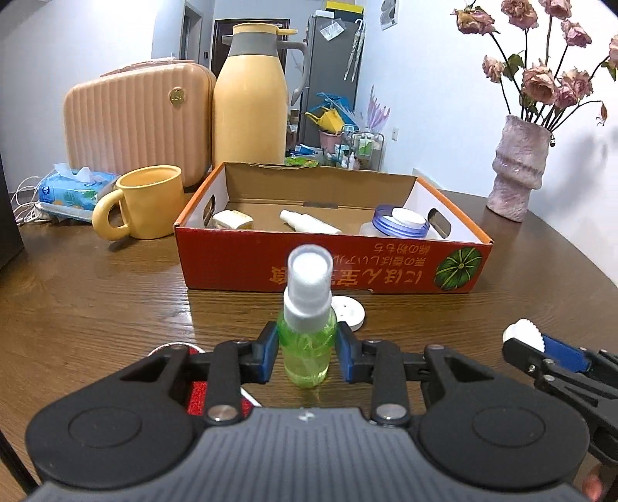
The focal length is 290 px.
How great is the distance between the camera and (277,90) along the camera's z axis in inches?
17.09

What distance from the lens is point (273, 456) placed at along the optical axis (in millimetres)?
46

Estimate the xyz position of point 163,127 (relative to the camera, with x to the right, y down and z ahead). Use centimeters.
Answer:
(-24.7, -22.3, 41.3)

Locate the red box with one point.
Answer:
(332,266)

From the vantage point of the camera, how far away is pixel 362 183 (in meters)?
0.460

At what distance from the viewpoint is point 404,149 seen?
1.638 meters

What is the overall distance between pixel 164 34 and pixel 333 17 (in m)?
1.723

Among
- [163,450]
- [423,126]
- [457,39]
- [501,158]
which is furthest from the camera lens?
[423,126]

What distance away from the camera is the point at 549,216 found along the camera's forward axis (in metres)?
0.610

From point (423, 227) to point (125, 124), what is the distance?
50.1cm

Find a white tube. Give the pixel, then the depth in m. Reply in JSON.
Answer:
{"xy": [309, 223], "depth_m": 0.359}

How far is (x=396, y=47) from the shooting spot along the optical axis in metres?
1.599

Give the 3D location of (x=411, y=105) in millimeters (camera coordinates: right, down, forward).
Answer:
(630, -922, 1494)

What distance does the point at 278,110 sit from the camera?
45.5 centimetres

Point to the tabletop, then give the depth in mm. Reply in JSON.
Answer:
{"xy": [97, 293], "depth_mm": 251}

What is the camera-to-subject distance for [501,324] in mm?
268

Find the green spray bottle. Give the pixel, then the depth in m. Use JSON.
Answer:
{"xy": [307, 343], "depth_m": 0.129}

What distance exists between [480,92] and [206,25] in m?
4.185

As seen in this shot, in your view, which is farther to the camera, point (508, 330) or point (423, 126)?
point (423, 126)

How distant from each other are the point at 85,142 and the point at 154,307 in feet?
1.322

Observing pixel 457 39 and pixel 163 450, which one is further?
pixel 457 39
